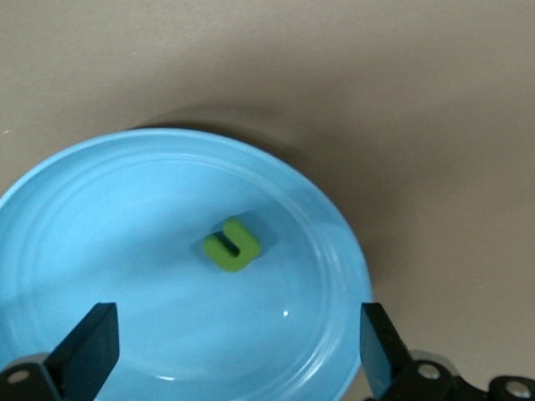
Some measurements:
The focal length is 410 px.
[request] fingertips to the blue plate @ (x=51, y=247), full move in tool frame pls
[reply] 9.9 cm left, 1.2 cm up and 4.4 cm forward, gripper frame.
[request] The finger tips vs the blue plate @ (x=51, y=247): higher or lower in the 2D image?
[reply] In the 2D image, the finger tips appear lower than the blue plate @ (x=51, y=247).
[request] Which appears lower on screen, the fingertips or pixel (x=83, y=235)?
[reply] The fingertips are lower in the image.
